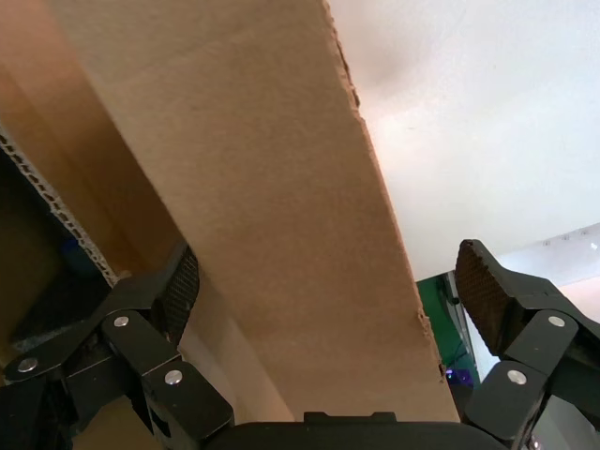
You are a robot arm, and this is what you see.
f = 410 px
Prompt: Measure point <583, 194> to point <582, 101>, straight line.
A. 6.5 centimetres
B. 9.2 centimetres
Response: B

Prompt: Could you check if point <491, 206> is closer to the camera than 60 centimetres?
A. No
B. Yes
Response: B

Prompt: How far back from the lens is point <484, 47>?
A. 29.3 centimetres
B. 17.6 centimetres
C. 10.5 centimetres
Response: A

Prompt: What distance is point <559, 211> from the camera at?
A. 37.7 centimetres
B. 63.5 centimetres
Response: A

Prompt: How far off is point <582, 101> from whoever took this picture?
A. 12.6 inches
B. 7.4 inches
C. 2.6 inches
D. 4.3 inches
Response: A

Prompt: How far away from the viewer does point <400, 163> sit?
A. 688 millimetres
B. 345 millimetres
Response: B

